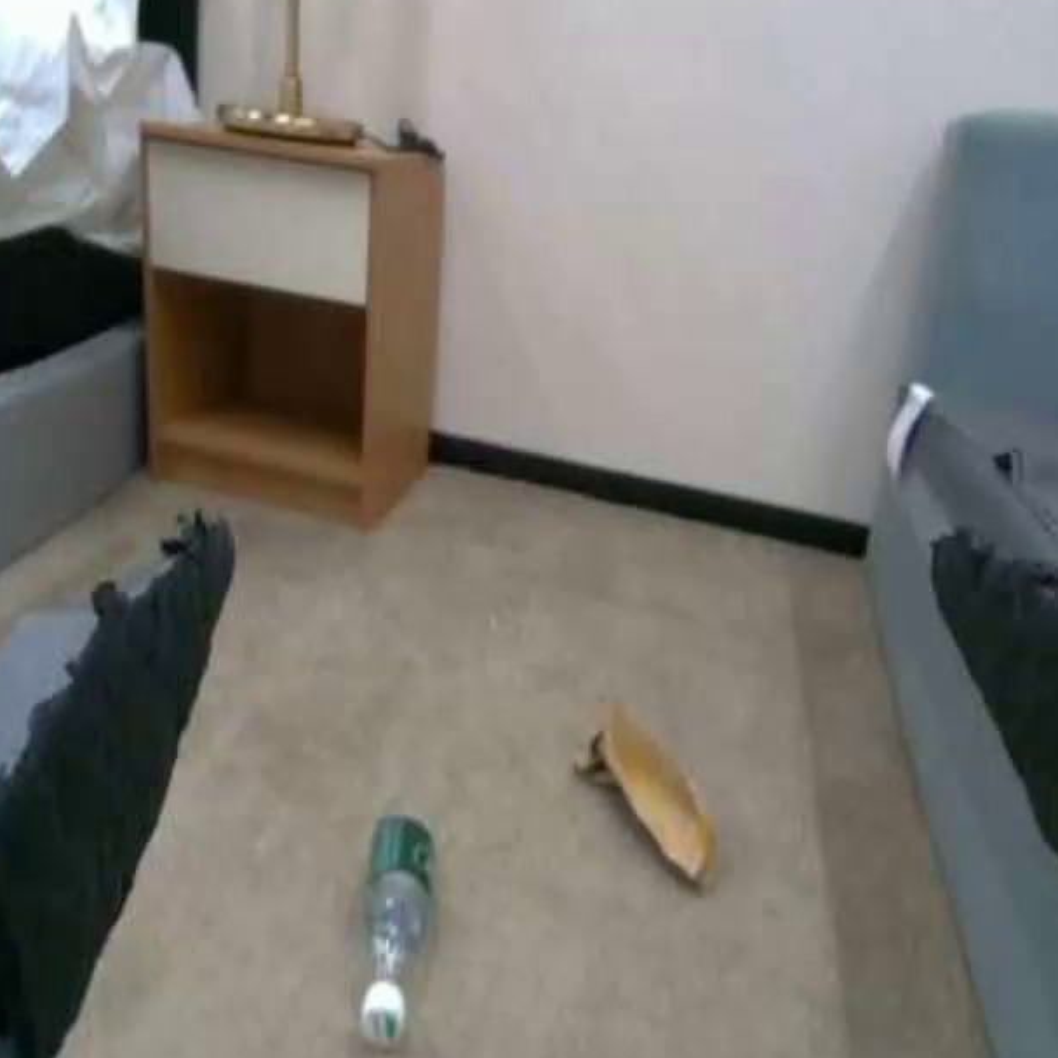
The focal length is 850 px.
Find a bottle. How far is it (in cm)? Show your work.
Position in the image: (392, 926)
Edge pixels: (364, 929), (430, 933)
Span in pixels = √((430 - 364)² + (933 - 929)²) = 66 px
True span ≈ 5.3 cm
Depth = focal length × true span / span in pixels = 850 × 5.3 / 66 = 68.3 cm
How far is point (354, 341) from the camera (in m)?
1.581
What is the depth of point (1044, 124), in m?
1.186
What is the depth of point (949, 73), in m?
1.306
